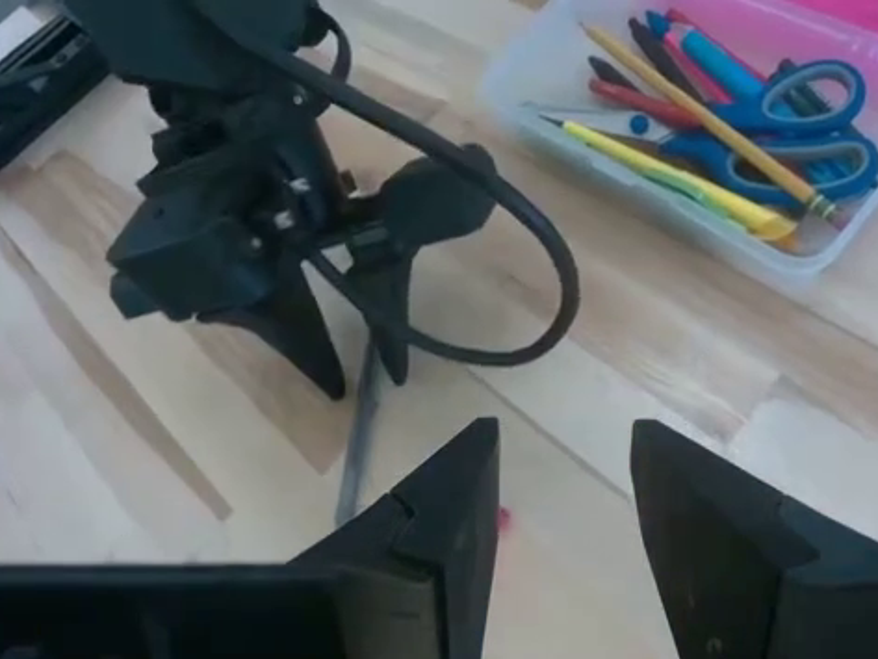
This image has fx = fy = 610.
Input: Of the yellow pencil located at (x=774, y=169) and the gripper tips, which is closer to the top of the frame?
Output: The yellow pencil located at (x=774, y=169)
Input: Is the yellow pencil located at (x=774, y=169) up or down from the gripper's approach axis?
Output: Up
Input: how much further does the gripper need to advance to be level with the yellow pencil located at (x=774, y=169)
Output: 20.1 centimeters
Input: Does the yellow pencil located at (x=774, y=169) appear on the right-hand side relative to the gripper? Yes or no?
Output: Yes
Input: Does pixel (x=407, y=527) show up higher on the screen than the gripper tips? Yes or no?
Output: No
